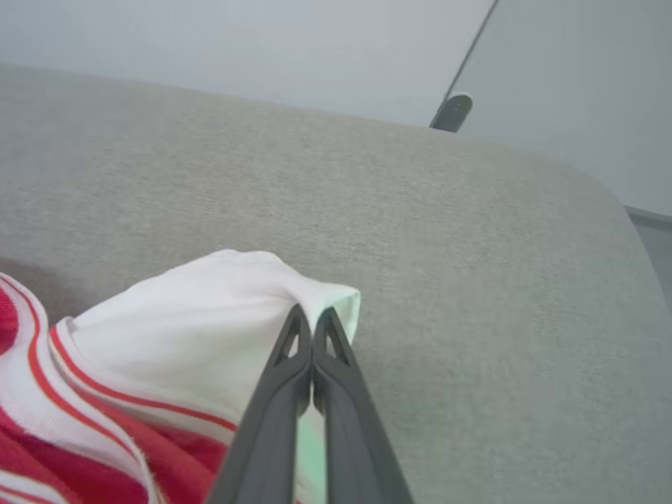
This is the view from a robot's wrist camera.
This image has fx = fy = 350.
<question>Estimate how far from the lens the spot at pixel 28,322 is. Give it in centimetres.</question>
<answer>Around 15.4cm</answer>
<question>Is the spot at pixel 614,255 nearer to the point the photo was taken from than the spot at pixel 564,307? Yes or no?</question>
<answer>No</answer>
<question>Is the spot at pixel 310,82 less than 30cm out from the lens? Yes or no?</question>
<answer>No</answer>
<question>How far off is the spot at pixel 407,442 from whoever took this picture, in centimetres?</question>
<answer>Around 19.6cm</answer>
